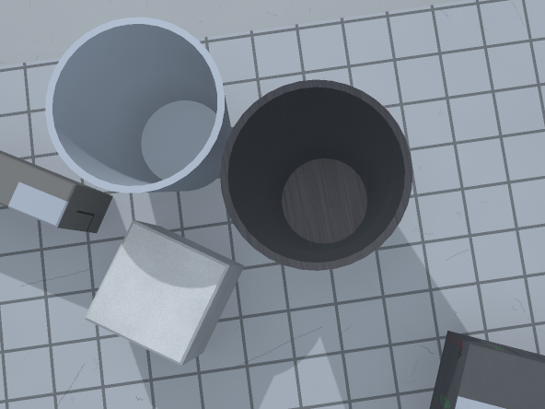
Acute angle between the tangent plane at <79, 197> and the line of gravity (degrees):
0°
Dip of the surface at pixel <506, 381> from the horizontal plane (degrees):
0°
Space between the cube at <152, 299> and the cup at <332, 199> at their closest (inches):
0.9 inches
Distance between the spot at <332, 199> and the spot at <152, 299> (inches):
4.2 inches
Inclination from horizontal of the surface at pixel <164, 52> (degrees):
83°
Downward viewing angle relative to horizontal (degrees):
82°
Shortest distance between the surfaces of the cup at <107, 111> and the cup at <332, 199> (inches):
0.4 inches
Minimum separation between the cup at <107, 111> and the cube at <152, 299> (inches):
0.6 inches
